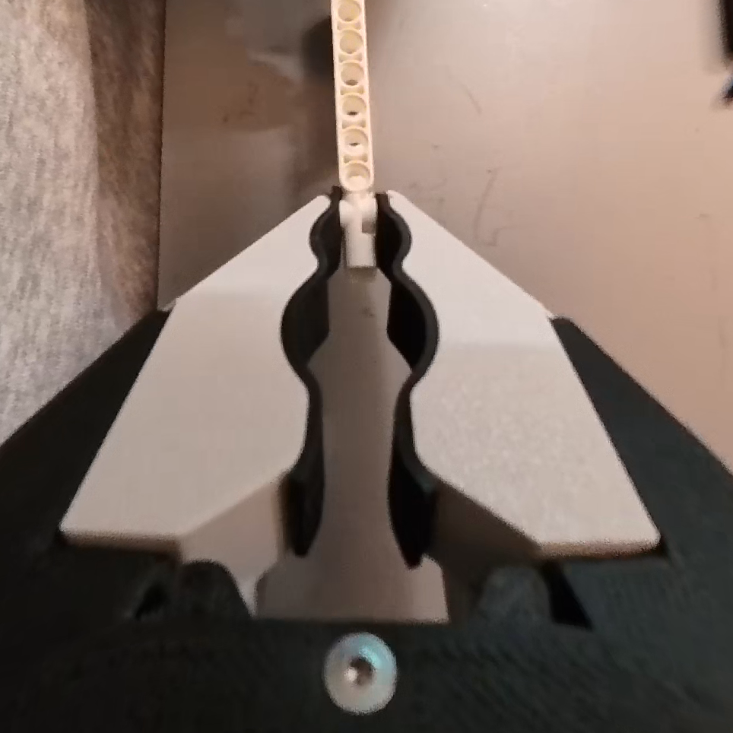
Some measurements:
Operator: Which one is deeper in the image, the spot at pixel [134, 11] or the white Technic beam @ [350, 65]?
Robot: The spot at pixel [134, 11], it's more distant.
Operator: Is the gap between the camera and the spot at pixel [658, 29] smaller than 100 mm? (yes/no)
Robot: no
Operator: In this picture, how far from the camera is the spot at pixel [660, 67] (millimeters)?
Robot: Its depth is about 168 mm.
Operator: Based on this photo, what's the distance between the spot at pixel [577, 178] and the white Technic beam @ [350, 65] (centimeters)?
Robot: roughly 7.6 cm
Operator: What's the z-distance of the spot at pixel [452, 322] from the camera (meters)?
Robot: Estimated at 0.094 m.
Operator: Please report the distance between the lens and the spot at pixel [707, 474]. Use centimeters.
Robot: Estimated at 7.4 cm.
